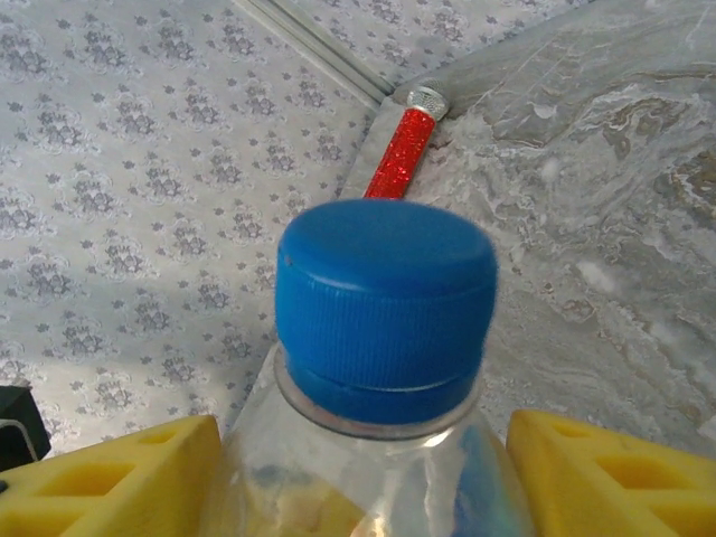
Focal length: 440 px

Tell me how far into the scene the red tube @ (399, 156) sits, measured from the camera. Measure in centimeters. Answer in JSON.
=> {"answer_cm": 49.8}
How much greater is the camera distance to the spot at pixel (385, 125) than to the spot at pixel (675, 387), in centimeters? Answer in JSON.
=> {"answer_cm": 41.6}
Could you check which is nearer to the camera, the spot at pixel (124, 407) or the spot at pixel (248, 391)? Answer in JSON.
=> {"answer": "spot at pixel (124, 407)"}
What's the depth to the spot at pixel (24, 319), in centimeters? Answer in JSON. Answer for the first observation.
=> {"answer_cm": 52.5}
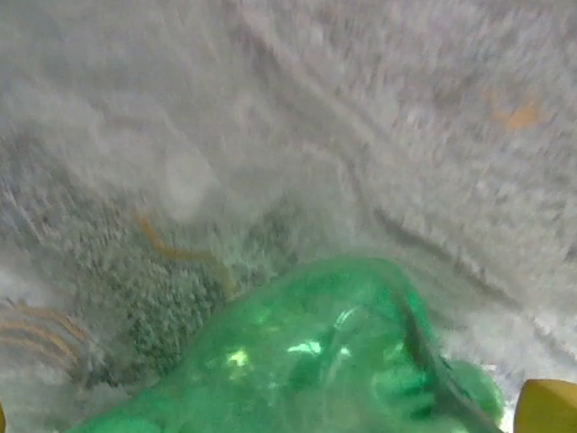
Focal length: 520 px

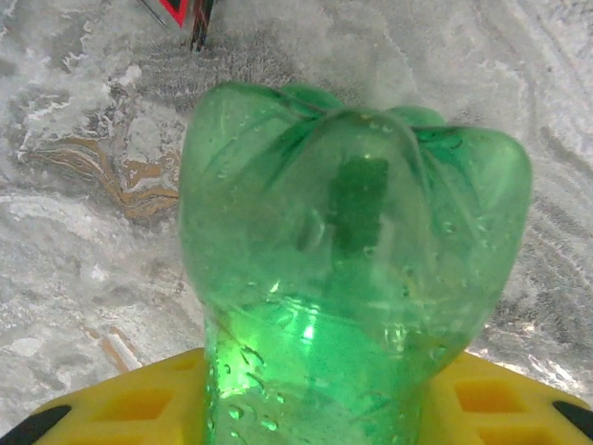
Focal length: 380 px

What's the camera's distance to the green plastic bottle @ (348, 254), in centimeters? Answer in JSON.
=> {"answer_cm": 6.1}
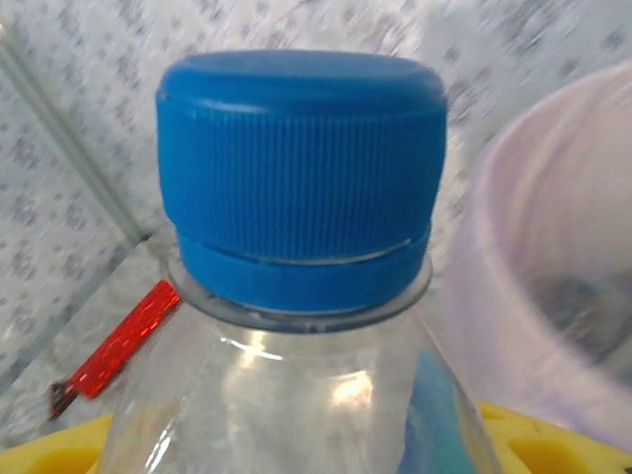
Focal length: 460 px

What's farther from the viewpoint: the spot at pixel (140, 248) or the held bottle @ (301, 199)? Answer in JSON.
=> {"answer": "spot at pixel (140, 248)"}
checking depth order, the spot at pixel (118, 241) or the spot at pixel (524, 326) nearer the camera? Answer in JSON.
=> {"answer": "spot at pixel (524, 326)"}
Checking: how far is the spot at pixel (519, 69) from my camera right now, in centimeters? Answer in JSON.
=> {"answer_cm": 38.6}
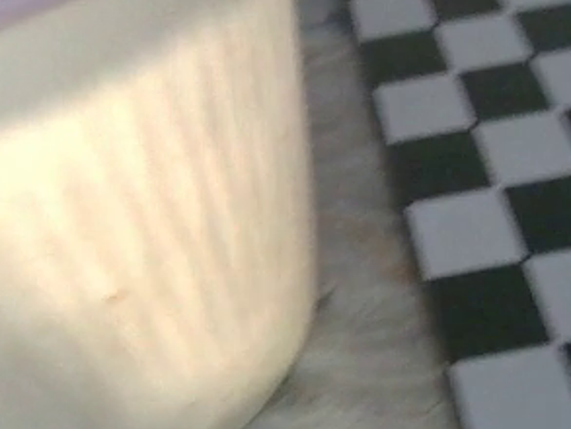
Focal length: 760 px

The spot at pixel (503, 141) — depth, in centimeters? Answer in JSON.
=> {"answer_cm": 33.9}
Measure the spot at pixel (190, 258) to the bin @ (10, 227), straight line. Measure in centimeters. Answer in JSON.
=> {"answer_cm": 6.0}
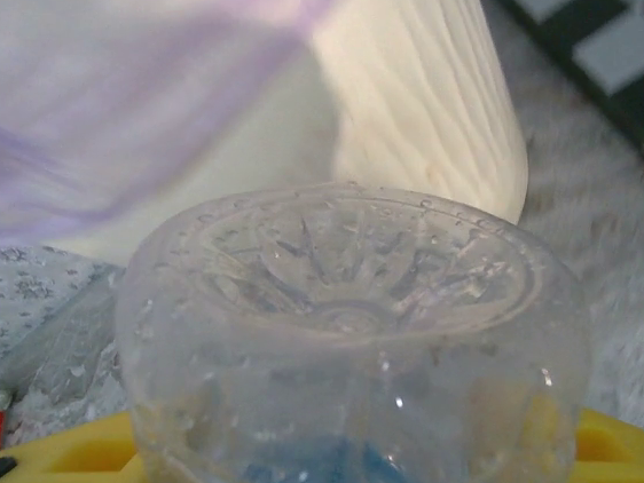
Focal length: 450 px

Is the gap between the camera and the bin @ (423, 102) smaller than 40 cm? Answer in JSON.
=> {"answer": true}
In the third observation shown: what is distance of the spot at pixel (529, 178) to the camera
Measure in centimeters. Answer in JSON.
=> {"answer_cm": 9.6}
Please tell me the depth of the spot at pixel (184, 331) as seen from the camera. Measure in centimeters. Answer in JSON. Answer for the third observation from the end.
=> {"answer_cm": 6.6}
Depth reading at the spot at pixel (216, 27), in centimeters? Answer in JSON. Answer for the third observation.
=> {"answer_cm": 9.9}
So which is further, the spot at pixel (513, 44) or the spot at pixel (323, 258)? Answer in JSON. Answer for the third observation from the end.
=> {"answer": "spot at pixel (513, 44)"}
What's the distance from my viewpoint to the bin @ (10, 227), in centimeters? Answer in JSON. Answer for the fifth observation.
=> {"answer_cm": 16.9}
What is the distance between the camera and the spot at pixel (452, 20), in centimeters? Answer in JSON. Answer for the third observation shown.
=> {"answer_cm": 8.9}
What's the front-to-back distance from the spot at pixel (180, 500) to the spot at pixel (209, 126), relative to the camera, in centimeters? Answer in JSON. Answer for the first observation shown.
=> {"answer_cm": 53.7}
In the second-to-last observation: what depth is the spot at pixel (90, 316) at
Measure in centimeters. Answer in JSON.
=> {"answer_cm": 20.5}
